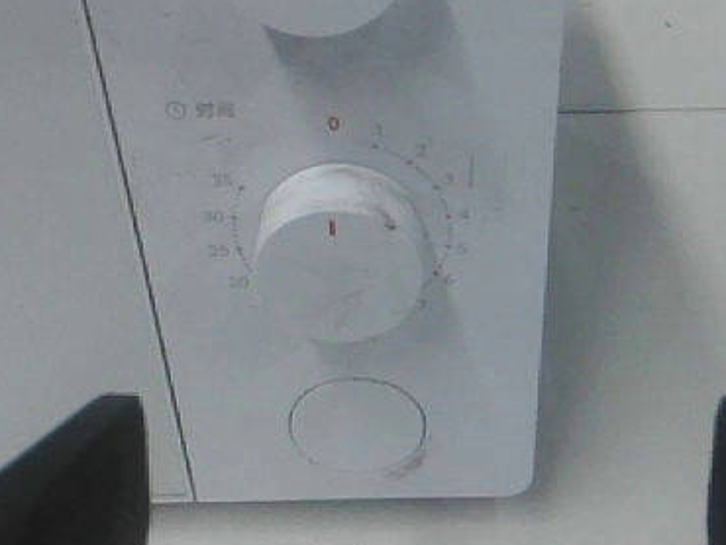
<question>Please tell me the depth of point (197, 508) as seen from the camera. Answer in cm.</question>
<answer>30.0 cm</answer>
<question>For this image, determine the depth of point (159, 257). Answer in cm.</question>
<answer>22.9 cm</answer>
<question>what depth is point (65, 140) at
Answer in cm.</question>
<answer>21.2 cm</answer>
